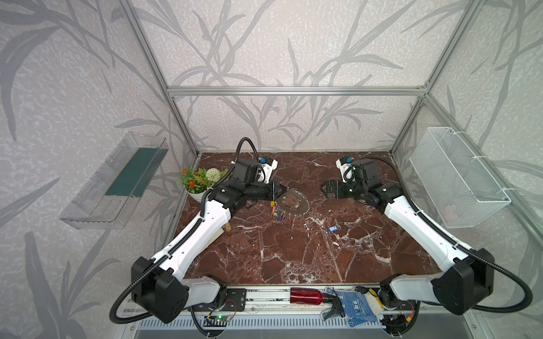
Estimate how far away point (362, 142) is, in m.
1.26
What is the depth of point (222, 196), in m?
0.54
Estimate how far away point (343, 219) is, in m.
0.97
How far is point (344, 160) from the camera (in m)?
0.73
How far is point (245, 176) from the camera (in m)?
0.58
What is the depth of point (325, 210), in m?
0.99
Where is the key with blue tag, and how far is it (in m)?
(334, 228), 0.927 m
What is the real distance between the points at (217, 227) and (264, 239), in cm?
42.4
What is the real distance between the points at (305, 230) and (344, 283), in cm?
25.1
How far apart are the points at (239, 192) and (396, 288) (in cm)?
55.0
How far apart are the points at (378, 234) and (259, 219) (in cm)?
53.6
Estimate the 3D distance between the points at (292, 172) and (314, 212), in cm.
26.6
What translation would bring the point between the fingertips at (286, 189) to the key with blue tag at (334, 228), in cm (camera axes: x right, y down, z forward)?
21.7, 19.0, 17.2
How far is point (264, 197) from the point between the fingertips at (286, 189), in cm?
11.6
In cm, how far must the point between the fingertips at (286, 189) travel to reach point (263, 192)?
12.2
